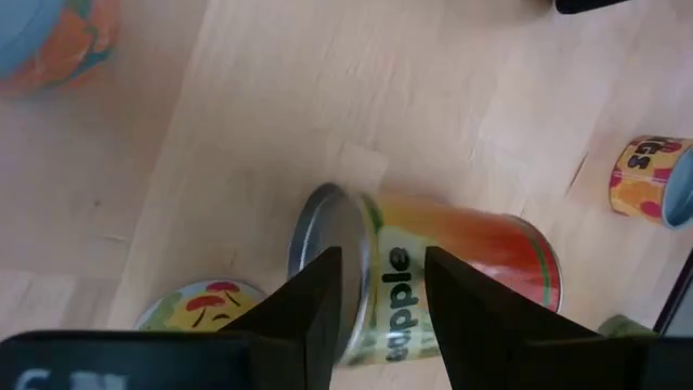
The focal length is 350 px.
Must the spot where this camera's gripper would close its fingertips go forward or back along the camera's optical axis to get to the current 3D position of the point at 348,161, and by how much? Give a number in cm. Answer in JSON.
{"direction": "forward", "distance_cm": 5.1}

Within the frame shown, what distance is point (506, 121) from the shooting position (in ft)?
0.645

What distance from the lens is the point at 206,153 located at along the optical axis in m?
0.134

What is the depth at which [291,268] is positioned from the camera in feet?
0.521

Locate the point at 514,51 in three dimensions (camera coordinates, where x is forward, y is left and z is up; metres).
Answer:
(0.188, -0.089, 0.079)

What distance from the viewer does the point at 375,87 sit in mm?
158

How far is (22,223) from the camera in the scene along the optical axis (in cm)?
11.5

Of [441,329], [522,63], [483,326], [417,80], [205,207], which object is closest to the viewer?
[483,326]

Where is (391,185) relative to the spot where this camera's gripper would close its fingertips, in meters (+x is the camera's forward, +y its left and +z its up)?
(0.064, -0.010, 0.025)

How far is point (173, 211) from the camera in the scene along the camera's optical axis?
0.134 meters

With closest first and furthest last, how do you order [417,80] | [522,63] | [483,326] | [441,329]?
1. [483,326]
2. [441,329]
3. [417,80]
4. [522,63]

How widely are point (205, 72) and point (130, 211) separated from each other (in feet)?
0.191

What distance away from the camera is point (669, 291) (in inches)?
13.80

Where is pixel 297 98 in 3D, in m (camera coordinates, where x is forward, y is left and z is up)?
(0.144, 0.022, 0.041)

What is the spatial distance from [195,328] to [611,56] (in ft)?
0.912

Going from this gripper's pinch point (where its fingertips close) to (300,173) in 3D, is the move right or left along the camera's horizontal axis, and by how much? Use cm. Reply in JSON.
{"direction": "left", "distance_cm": 3.1}

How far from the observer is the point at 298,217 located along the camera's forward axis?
0.157 metres

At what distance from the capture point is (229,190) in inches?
5.55

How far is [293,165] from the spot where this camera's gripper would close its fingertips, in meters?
0.063

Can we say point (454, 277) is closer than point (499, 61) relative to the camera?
Yes

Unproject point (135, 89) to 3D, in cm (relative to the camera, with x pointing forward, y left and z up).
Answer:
(12.0, 7.4, 3.8)

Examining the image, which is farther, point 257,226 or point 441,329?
point 257,226

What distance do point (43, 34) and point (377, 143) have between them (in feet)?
0.400

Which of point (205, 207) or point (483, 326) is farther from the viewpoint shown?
point (205, 207)

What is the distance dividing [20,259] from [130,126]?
5.8 centimetres

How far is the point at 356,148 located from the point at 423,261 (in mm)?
72

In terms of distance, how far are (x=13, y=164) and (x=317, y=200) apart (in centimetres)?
10.3
